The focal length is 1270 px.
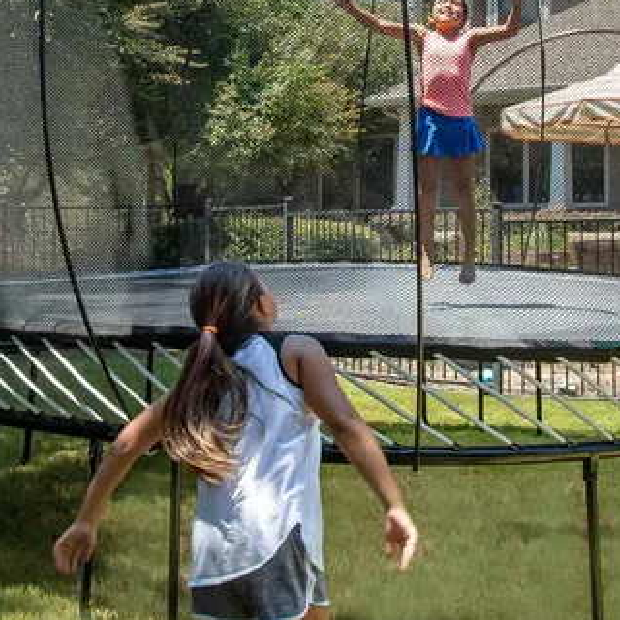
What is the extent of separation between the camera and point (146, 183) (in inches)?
230

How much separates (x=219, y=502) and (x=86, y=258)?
354 centimetres

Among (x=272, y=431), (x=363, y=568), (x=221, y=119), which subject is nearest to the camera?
(x=272, y=431)

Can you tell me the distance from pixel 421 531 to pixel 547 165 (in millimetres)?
1688

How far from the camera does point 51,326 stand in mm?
4590

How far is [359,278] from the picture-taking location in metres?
6.79

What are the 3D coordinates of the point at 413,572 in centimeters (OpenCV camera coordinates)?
(38, 96, 473)

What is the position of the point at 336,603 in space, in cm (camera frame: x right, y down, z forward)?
(9, 100, 442)

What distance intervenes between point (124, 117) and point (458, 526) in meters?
2.36

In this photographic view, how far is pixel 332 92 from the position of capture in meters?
5.58

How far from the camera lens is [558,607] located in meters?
4.33

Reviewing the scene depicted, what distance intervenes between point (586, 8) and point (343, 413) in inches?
143

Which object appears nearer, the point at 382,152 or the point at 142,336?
the point at 142,336

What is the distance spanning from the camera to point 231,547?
93.0 inches

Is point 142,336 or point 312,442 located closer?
point 312,442

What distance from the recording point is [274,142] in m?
5.52

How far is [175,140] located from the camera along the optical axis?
5963 millimetres

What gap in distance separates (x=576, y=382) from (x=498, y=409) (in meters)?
0.80

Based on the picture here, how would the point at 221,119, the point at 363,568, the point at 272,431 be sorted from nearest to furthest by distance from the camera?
the point at 272,431, the point at 363,568, the point at 221,119

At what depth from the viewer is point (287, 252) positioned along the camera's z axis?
6.47 metres

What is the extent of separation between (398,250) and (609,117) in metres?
1.60

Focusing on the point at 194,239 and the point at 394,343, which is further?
the point at 194,239

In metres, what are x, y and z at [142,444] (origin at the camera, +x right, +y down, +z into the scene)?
(-0.32, 0.26, 2.51)
